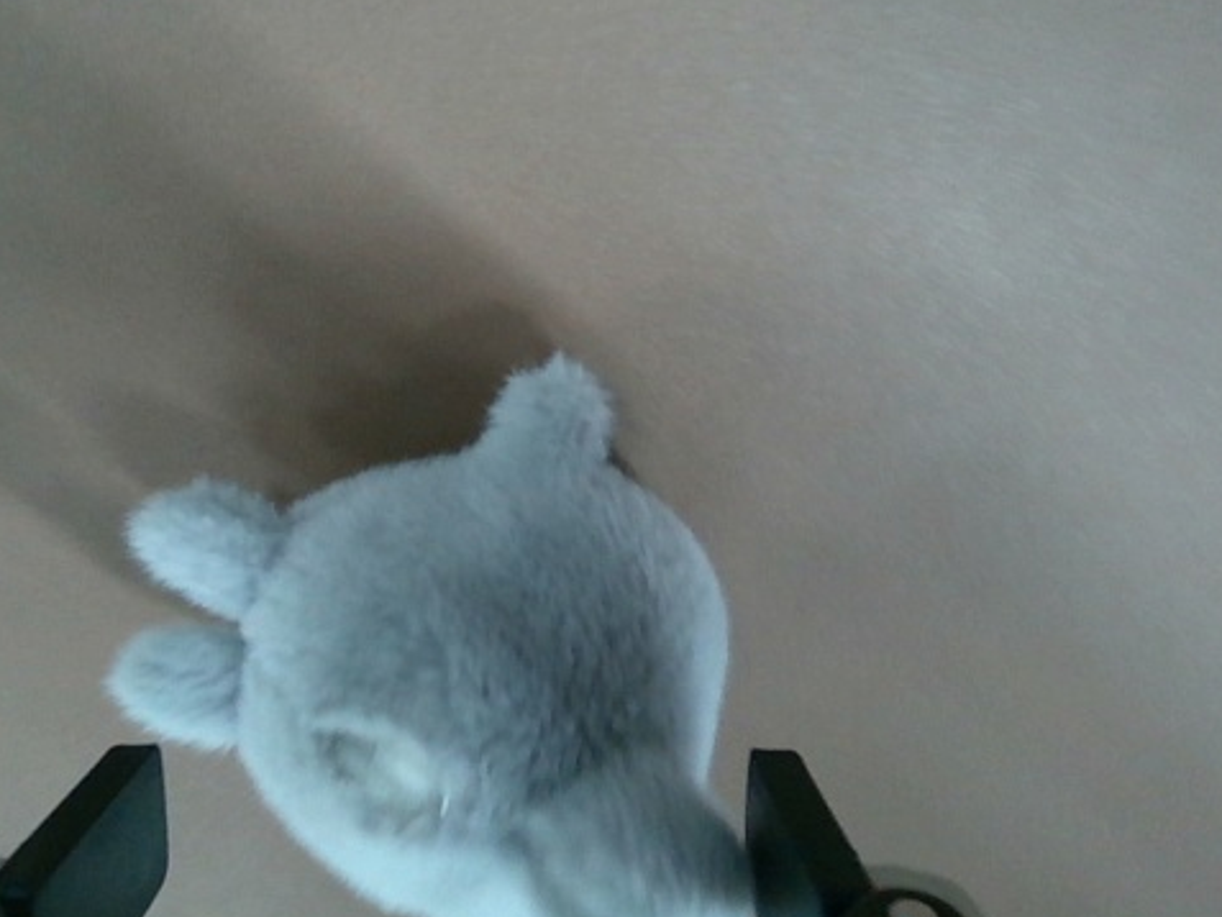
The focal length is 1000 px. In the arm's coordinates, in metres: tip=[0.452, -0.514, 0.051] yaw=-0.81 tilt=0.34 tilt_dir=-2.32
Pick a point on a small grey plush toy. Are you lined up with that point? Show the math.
Small grey plush toy: pixel (462, 674)
Where the gripper would land: (455, 806)
Offset right in the image ≈ 0.003 m
Offset up in the image ≈ 0.035 m
Image right, in the arm's axes = (cos(yaw), sin(yaw)) = (cos(-0.81), sin(-0.81)) = (0.689, -0.724)
Image up, in the arm's axes = (-sin(yaw), cos(yaw)) = (0.724, 0.689)
Move = offset right · image right + offset up · image up = 0.003 · (0.689, -0.724) + 0.035 · (0.724, 0.689) = (0.027, 0.022) m
New position = tip + move = (0.452, -0.514) + (0.027, 0.022) = (0.479, -0.492) m
Length of the move = √(0.027² + 0.022²) = 0.035 m
Lined up (within 0.02 m)? 0.035 ≥ 0.02, so no
